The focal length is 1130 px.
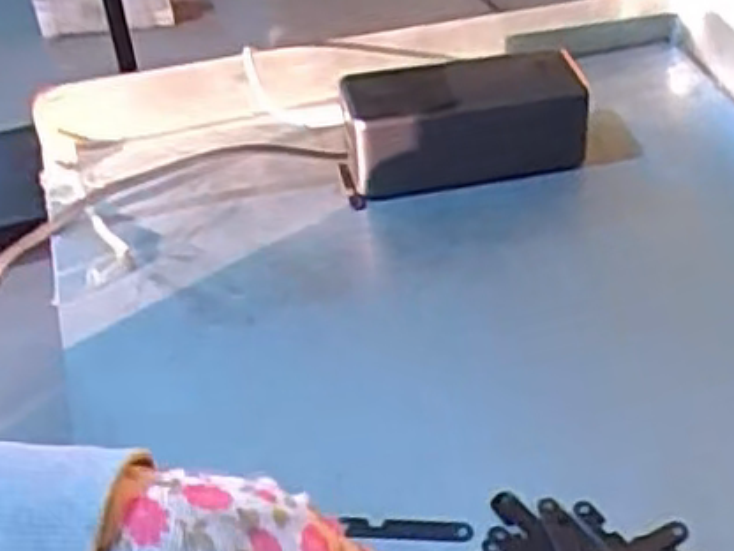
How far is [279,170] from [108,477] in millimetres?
311

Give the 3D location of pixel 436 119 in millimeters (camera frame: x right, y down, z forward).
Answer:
(36, -80, 577)

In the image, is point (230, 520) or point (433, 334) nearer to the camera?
point (230, 520)

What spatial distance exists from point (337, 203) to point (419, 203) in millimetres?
43

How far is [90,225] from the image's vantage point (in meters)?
0.598

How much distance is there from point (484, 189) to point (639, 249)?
9.0 centimetres

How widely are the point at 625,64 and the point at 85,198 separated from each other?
13.33 inches

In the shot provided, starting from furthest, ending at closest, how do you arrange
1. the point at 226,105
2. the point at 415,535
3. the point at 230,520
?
the point at 226,105
the point at 415,535
the point at 230,520

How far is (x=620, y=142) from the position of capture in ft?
2.033

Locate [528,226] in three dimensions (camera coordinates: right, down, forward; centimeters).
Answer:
(8.6, -2.6, 59.7)

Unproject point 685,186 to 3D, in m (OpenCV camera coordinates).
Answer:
(0.173, -0.048, 0.598)

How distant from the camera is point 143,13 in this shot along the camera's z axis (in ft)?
7.826

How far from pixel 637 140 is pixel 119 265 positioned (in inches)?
11.30

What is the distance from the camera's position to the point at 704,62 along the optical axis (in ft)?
2.211

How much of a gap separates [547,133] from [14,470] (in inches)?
14.12

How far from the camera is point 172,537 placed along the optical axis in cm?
32.2

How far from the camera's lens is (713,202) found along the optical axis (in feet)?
1.936

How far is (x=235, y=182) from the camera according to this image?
0.620 m

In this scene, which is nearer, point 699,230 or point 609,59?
point 699,230

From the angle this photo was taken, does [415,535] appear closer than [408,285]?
Yes

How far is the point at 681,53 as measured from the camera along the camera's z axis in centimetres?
69.7

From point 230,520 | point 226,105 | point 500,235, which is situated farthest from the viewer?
point 226,105

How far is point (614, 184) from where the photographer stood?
23.96 inches
